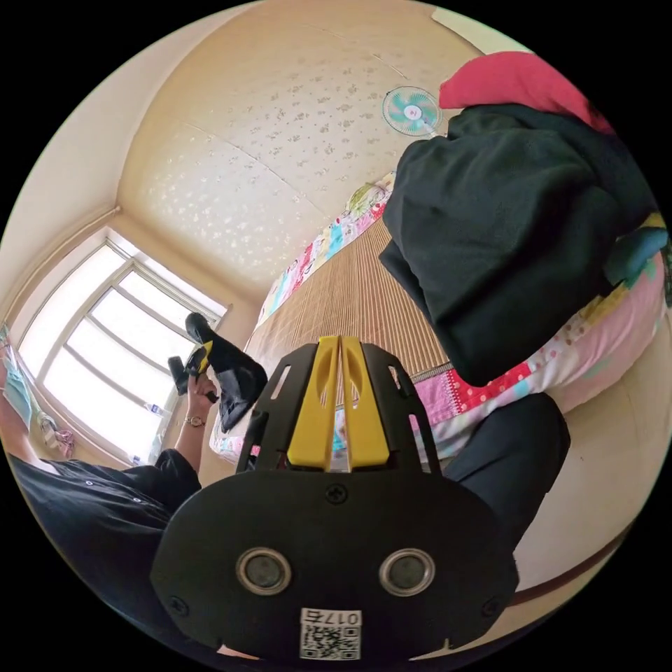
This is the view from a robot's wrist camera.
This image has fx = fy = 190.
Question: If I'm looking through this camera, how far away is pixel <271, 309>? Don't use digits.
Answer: One hundred forty centimetres.

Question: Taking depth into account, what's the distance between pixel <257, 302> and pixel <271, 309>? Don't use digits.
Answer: Ninety-four centimetres.

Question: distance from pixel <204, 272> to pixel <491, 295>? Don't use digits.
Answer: Two hundred forty-eight centimetres.

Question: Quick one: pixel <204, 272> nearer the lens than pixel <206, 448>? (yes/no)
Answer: No.

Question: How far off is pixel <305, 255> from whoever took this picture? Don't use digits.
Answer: One hundred fifty-two centimetres.

